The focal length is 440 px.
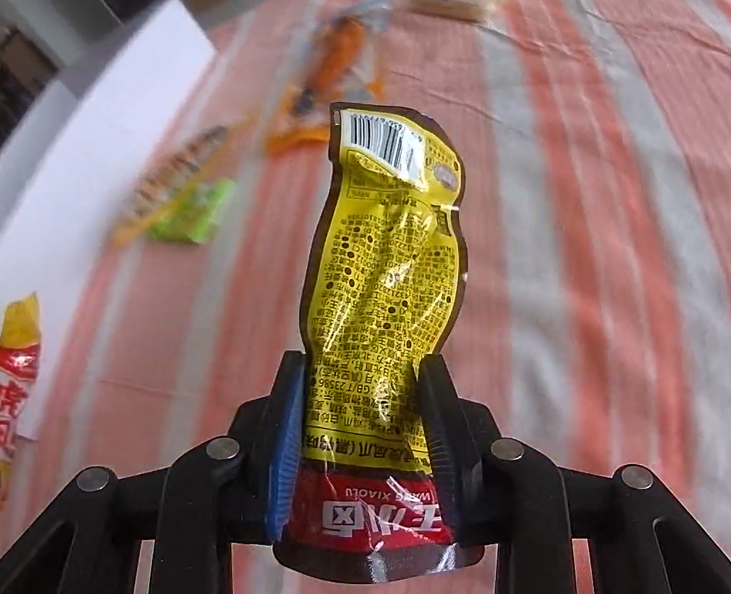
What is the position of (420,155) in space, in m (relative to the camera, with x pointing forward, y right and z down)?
(0.132, 0.017, -0.044)

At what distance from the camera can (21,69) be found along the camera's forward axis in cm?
278.0

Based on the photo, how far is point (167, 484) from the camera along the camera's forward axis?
0.222ft

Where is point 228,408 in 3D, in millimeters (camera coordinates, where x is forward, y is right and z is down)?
(223, -73, 61)

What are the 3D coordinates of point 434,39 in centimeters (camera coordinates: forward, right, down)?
(29.8, 5.5, -20.0)

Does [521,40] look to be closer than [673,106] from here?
No

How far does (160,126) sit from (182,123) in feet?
0.086

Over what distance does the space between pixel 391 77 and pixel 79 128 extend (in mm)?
280

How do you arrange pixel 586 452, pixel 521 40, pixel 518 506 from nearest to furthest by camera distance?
pixel 518 506, pixel 586 452, pixel 521 40

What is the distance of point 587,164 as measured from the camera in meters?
0.201

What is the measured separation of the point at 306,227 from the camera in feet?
0.850

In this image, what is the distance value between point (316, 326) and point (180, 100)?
1.408 ft

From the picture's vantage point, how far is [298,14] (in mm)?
418

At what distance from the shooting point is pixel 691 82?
0.190 m

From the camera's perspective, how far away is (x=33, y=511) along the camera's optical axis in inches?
9.69

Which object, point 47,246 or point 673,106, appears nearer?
point 673,106

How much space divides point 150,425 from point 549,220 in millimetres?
252

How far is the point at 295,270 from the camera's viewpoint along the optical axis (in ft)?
0.812

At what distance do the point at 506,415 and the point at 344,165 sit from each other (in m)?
0.116

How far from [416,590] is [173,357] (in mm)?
194

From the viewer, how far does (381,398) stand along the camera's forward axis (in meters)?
0.107

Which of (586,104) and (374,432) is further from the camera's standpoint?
(586,104)

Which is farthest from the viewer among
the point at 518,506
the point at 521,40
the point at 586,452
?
the point at 521,40
